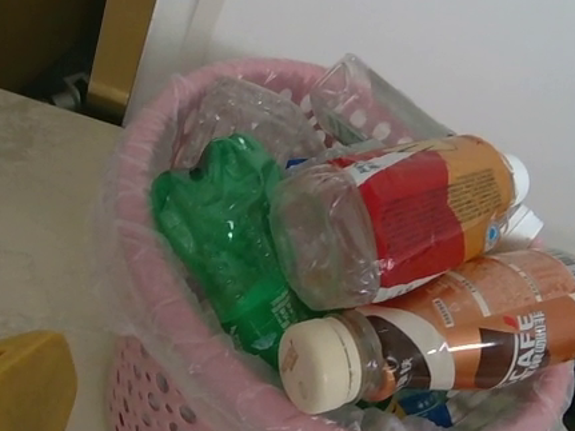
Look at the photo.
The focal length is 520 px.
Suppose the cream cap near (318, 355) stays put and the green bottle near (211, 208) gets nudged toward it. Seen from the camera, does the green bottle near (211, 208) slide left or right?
right
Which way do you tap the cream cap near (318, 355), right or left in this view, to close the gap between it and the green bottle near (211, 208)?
left
